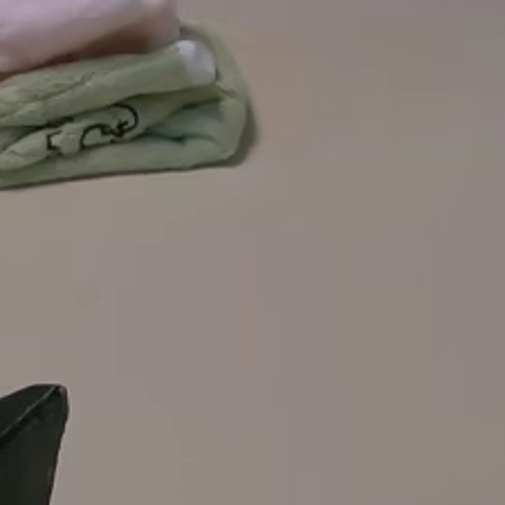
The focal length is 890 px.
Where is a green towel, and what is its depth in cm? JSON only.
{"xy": [158, 111], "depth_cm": 49.7}
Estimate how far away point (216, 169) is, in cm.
49.1
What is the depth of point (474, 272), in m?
0.39
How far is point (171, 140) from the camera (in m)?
0.50
